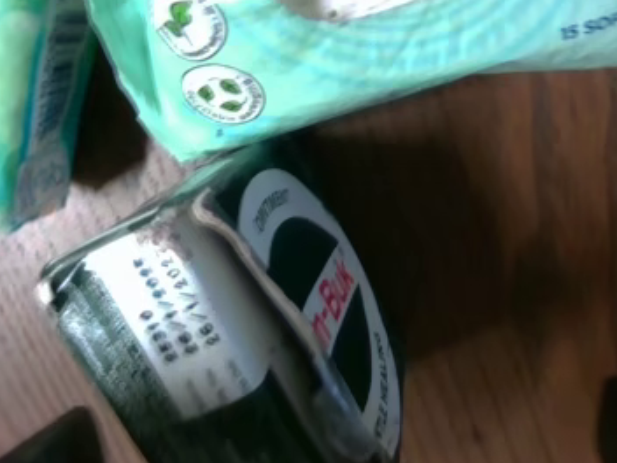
distance from the spot at 151,323 to the spot at 9,434? Answer in centimeters.
Close to 12.3 cm.
Looking at this photo, what's the depth of the spot at 9,434? Answer in centimeters.
It's about 16.5 cm away.
What's the z-distance of the spot at 433,6 from the camera? Answer in centimeters.
Looks like 8.1 cm.
Less than 3 cm between the lens and the spot at 151,323? Reply YES or NO.
NO.
Camera-wise, the spot at 67,120 or the spot at 78,218, which is closer?
The spot at 67,120 is the nearer one.
Tell me the distance between the camera and the spot at 605,127. Answer in centimeters.
The spot at 605,127 sits about 11.7 cm away.
